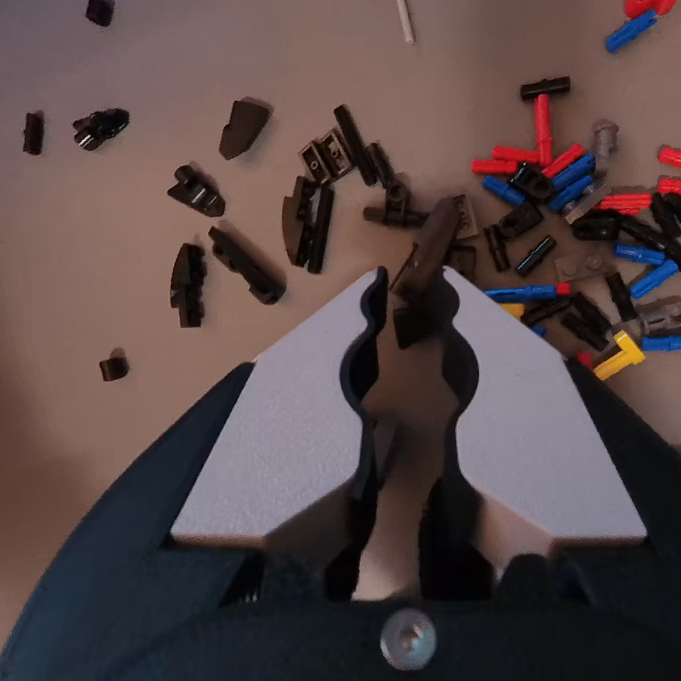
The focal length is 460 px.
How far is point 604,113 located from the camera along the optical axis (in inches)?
5.48

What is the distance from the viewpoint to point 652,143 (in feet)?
0.44

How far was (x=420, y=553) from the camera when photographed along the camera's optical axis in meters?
0.17

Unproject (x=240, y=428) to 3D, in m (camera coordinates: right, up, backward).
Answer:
(-0.016, -0.015, -0.084)

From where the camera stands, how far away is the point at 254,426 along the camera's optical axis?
8.4 centimetres

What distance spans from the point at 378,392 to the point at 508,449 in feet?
0.32

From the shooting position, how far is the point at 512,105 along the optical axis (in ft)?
0.49

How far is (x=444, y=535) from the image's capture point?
162 millimetres

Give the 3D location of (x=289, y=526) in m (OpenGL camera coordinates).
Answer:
(-0.006, -0.026, -0.067)

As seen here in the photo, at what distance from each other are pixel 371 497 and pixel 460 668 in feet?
0.10

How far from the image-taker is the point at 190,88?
19.1cm

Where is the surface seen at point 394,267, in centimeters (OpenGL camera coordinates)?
(2.1, 2.7, -16.6)

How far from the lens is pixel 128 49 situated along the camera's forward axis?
0.657ft

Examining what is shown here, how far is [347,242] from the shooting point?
0.565 ft
